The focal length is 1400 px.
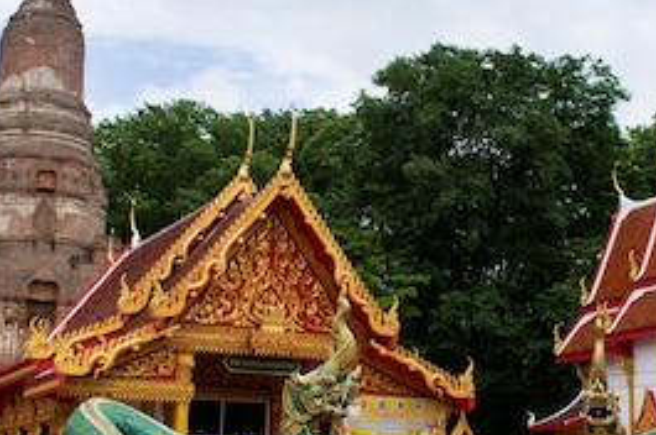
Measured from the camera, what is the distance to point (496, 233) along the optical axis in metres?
35.6

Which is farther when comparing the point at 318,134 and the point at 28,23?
the point at 318,134

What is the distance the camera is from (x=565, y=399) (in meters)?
35.0

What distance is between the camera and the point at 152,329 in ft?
64.0

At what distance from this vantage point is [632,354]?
29844 mm

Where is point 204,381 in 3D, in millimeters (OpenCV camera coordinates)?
(-1949, 2601, 22252)

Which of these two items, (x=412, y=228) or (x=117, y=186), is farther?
(x=117, y=186)

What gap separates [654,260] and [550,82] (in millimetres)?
7774

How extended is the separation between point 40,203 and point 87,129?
264 centimetres

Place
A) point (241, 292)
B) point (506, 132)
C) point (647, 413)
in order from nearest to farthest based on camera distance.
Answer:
point (241, 292)
point (647, 413)
point (506, 132)

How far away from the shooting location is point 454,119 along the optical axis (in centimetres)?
3557

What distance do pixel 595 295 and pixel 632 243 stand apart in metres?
1.47

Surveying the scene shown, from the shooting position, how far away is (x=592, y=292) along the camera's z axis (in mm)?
32297

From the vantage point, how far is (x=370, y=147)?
120ft

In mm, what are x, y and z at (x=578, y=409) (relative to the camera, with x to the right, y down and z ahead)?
(5515, 4233, 30696)

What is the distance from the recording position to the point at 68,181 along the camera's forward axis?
3292cm

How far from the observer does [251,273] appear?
20.9m

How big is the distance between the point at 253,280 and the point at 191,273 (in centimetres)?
127

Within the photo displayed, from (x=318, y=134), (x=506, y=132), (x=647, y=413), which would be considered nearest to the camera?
(x=647, y=413)

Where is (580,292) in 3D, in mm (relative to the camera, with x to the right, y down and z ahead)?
(6057, 1811, 33396)

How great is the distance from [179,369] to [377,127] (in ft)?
56.8

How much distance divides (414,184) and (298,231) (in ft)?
44.5
